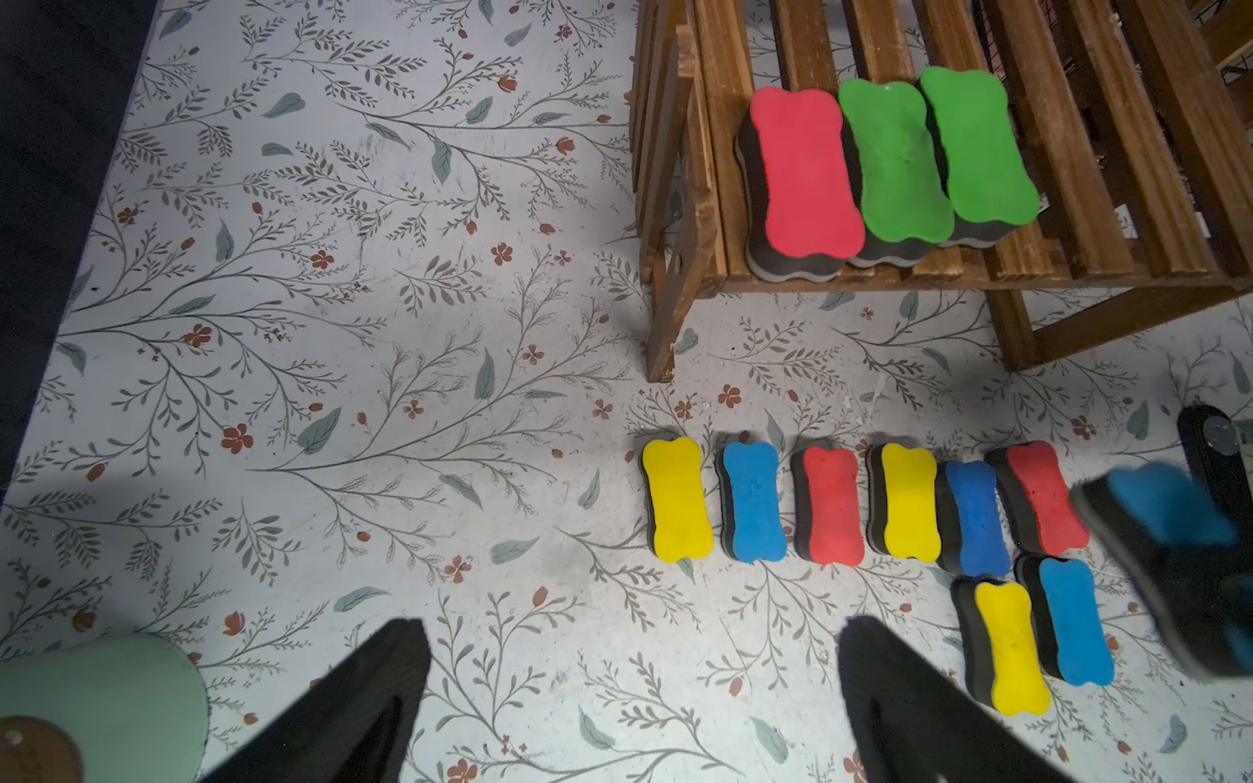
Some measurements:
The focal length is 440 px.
Input: For my lab report, what is the width of the yellow eraser seen at (672, 460), in millimeters? A rough figure will do.
Output: ~34 mm
Input: For my lab report, what is the width of the blue eraser seen at (754, 539), in millimeters? A rough figure will do.
Output: ~35 mm
Input: What's the 3D distance the yellow eraser seen at (672, 460) to the blue eraser seen at (754, 539), in millimeters? A rough figure will do.
Output: ~69 mm
Input: Can you tell how far the yellow eraser seen at (672, 460) is from the camera, in millimeters? A rough figure will do.
Output: ~283 mm
